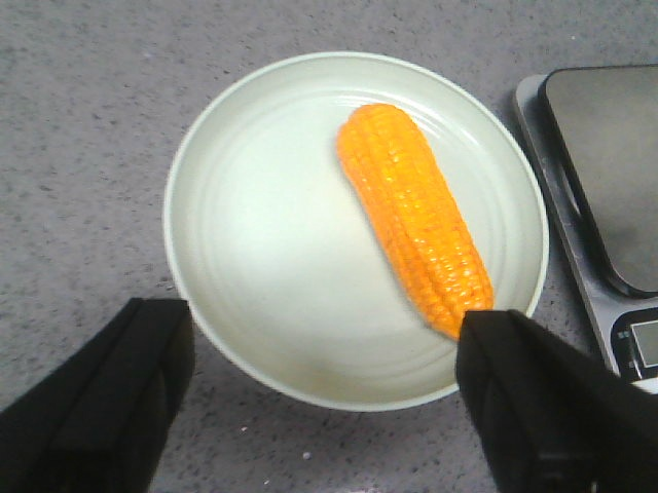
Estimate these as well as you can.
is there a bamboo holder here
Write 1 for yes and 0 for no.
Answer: 0
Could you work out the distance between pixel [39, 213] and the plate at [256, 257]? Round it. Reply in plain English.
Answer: The distance is about 11 cm.
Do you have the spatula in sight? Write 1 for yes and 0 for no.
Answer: 0
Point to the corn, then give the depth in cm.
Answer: [413, 217], 25 cm
